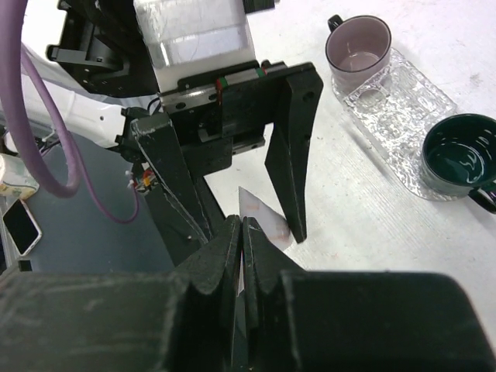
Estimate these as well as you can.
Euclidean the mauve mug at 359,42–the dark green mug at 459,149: 9 inches
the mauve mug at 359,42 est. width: 3 inches
